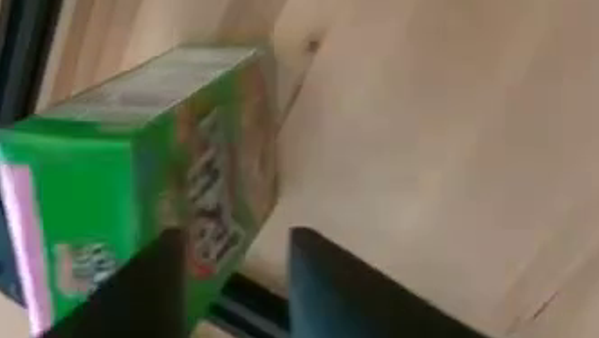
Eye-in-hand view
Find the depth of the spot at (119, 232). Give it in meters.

0.135 m

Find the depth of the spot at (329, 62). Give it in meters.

0.239 m

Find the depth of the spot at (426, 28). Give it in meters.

0.227 m

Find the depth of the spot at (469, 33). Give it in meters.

0.224 m

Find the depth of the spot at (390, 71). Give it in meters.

0.235 m

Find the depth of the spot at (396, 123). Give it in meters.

0.242 m

